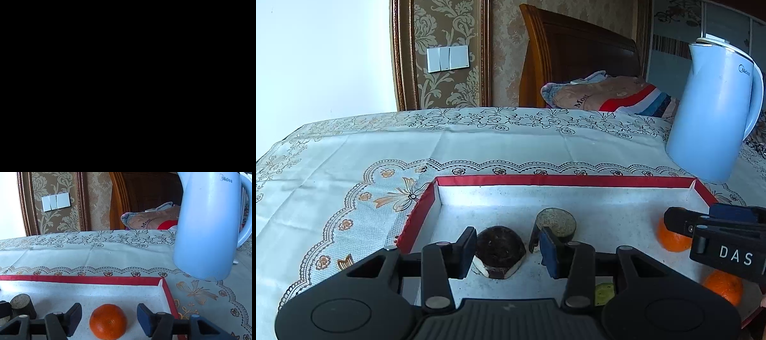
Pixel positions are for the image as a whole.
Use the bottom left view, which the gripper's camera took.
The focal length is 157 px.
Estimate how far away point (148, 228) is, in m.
0.917
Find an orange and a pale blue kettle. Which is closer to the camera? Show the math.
Orange: at (108, 322), depth ≈ 16.4 cm
Pale blue kettle: at (208, 225), depth ≈ 23.8 cm
Compare the depths: 16.4 < 23.8
Closer to the camera: orange
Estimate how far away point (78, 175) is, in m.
0.852
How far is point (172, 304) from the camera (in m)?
0.182
